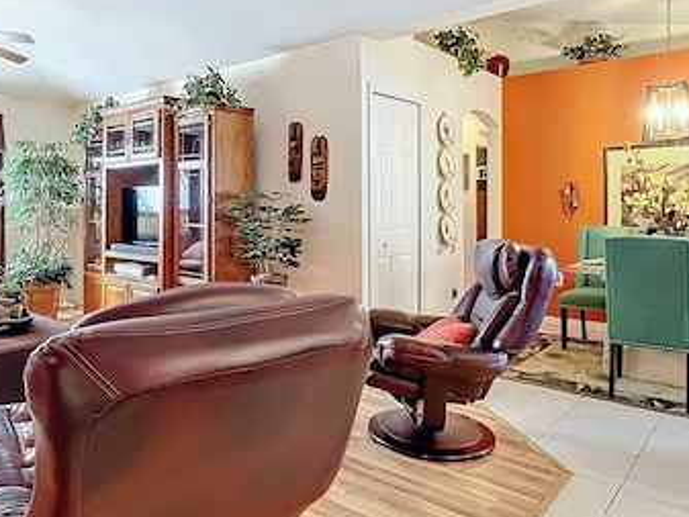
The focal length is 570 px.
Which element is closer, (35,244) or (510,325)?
(510,325)

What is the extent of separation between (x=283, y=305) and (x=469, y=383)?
5.95 feet

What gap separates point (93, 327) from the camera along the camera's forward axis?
0.90 m

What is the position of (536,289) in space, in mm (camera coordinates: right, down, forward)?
(845, 121, 2759)

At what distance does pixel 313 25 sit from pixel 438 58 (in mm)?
1493

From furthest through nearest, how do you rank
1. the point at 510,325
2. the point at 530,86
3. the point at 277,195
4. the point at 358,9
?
the point at 530,86 > the point at 277,195 > the point at 358,9 > the point at 510,325

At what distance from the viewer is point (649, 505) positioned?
8.68 ft

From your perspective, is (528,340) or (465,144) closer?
(528,340)

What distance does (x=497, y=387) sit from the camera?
13.3ft

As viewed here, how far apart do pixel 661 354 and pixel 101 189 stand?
4.76 metres

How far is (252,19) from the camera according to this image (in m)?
3.98

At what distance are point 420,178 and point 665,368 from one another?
2.16 meters

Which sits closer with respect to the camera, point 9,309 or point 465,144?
point 9,309

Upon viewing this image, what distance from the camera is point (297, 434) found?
1.21m

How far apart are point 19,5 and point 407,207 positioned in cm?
366

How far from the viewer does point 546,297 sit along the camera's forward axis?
2.78 meters

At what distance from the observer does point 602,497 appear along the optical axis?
2686 millimetres

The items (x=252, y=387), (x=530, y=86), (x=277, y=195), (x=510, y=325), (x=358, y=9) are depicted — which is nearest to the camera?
(x=252, y=387)

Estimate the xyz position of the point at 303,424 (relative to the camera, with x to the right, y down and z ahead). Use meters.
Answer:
(-0.09, 0.34, 1.21)

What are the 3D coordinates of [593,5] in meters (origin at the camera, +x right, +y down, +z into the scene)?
(1.92, -2.01, 4.63)

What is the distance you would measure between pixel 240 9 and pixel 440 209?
2505 mm

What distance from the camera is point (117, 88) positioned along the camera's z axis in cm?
575

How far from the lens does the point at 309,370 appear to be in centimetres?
114
